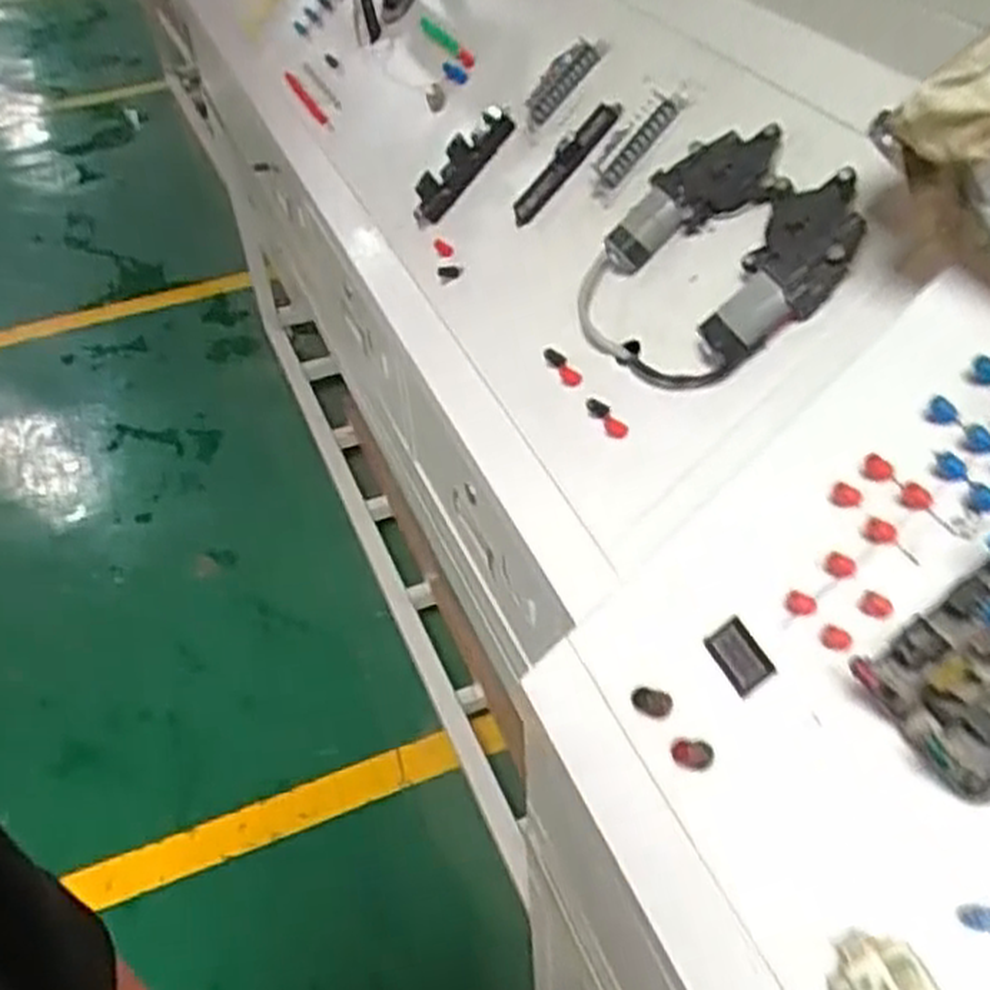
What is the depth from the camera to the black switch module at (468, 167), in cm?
100.3
